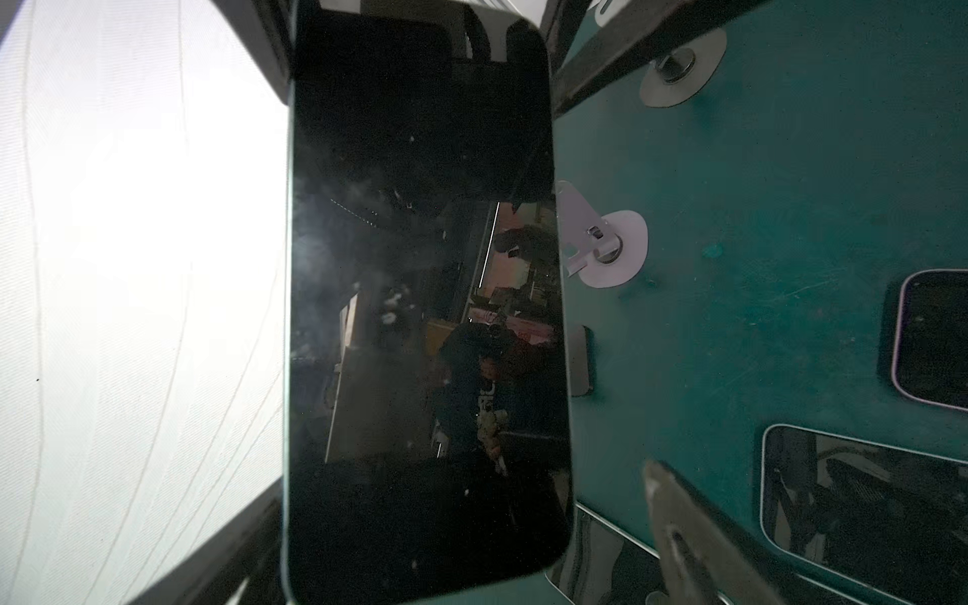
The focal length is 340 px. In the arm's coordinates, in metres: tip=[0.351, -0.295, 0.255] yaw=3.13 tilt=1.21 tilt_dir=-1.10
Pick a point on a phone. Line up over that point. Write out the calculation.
Phone: pixel (862, 505)
Going straight down, the gripper lands at: (475, 487)
Gap right in the picture ≈ 0.051 m
Gap up in the picture ≈ -0.009 m
Picture right, in the arm's axes = (cos(yaw), sin(yaw)) = (cos(3.13), sin(3.13)) = (-1.000, 0.012)
Picture up, in the arm's axes = (-sin(yaw), cos(yaw)) = (-0.012, -1.000)
Move = gap right * picture right + gap up * picture up = 0.051 * (-1.000, 0.012) + (-0.009) * (-0.012, -1.000) = (-0.051, 0.010) m
Goal = tip + move = (0.351, -0.295) + (-0.051, 0.010) = (0.300, -0.285) m
Length of the move = sqrt((-0.051)^2 + 0.010^2) = 0.052 m
Lined up before moving (within 0.02 m)? 0.052 >= 0.02, so no
